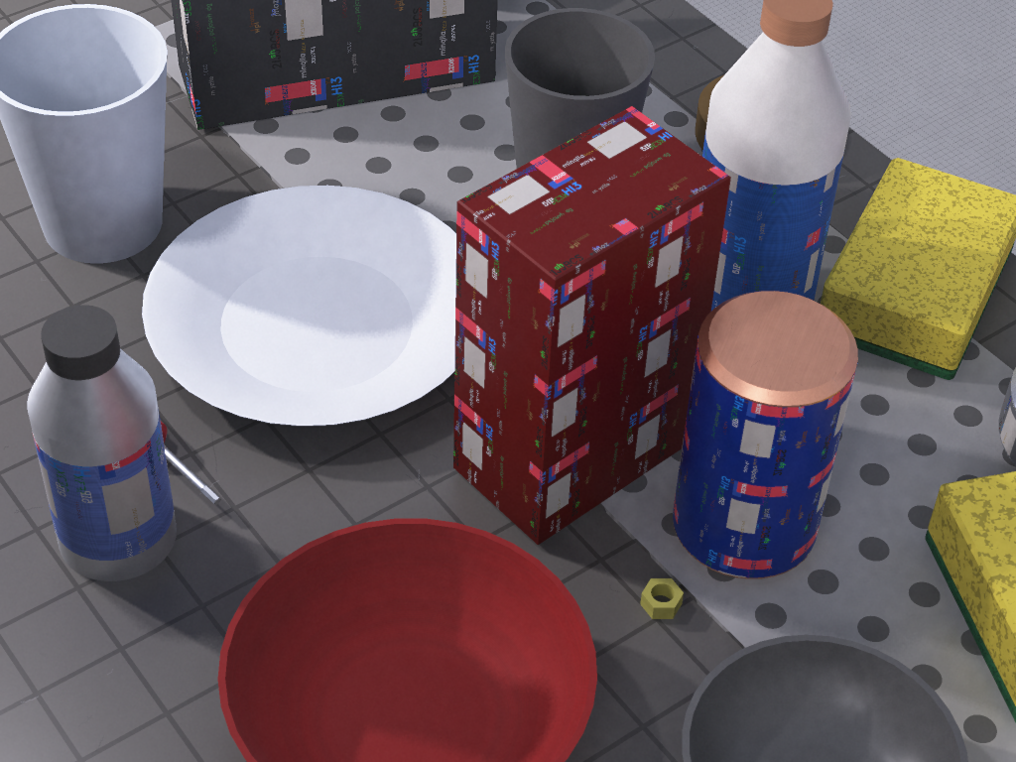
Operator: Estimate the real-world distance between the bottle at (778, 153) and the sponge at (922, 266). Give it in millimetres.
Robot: 135 millimetres
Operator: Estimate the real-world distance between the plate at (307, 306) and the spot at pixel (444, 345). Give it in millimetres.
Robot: 79 millimetres
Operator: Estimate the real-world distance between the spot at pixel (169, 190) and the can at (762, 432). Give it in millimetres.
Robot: 397 millimetres
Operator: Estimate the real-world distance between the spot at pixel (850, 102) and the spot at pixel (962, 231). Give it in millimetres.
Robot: 1640 millimetres
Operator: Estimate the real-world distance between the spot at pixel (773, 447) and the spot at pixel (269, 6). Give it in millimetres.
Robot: 396 millimetres
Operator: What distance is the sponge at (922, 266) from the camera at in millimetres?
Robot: 948 millimetres
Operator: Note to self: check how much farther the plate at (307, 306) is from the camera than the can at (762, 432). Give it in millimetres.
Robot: 180 millimetres
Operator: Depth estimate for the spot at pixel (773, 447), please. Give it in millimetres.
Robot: 786 millimetres
